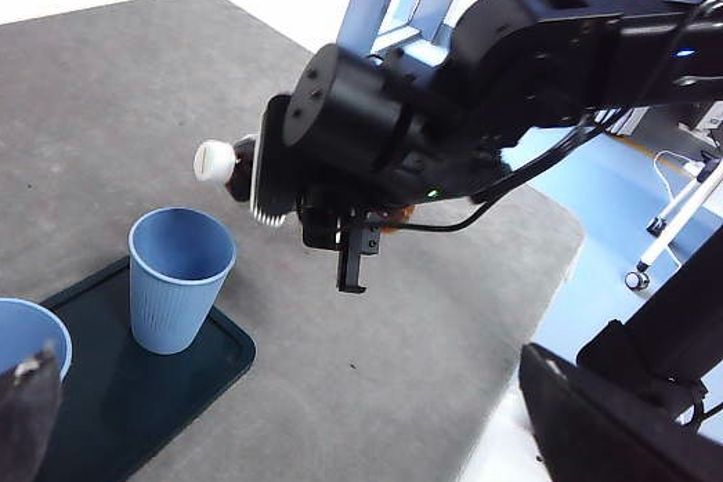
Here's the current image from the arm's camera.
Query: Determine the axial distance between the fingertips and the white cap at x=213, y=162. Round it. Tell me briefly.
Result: 32 centimetres in the pointing direction.
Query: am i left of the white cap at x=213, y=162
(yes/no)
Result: no
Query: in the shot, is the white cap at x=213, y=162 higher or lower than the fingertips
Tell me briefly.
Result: The white cap at x=213, y=162 is higher in the shot.
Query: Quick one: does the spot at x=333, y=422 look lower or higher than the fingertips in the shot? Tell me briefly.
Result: In the shot, the spot at x=333, y=422 appears lower than the fingertips.
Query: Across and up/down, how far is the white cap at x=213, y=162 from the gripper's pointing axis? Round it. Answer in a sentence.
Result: It's 6 centimetres left and 5 centimetres down.
